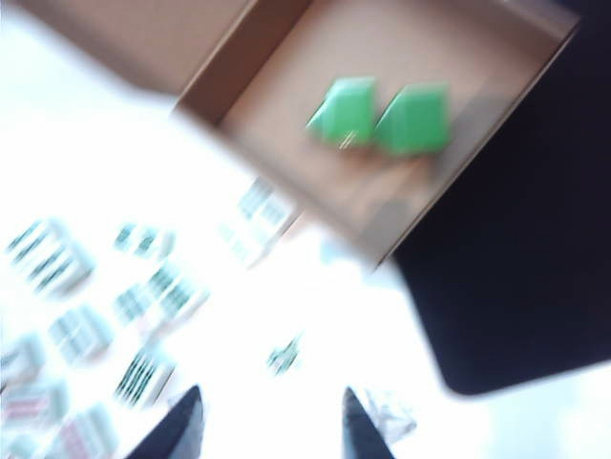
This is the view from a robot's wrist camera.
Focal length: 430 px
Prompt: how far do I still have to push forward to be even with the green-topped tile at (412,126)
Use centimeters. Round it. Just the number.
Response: 23

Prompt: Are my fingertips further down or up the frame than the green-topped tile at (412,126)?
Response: down

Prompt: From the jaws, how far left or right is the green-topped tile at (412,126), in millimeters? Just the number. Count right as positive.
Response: +74

